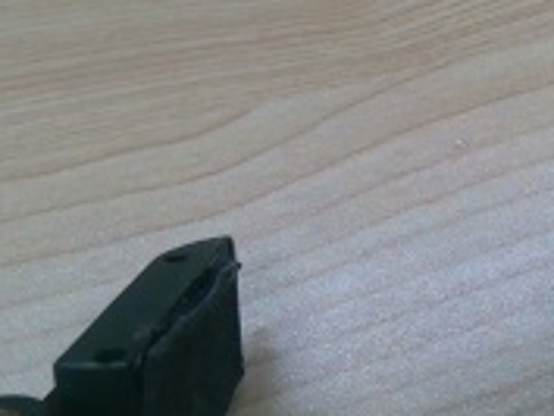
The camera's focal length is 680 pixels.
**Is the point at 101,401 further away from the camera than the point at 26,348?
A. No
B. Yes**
A

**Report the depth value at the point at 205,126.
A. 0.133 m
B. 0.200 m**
A

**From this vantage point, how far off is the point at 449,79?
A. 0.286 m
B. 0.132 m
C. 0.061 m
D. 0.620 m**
B

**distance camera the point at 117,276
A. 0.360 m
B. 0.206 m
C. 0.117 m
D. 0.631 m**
C

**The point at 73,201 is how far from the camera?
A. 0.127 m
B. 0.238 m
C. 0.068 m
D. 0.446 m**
A

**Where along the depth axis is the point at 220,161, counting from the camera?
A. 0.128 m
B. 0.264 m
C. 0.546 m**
A

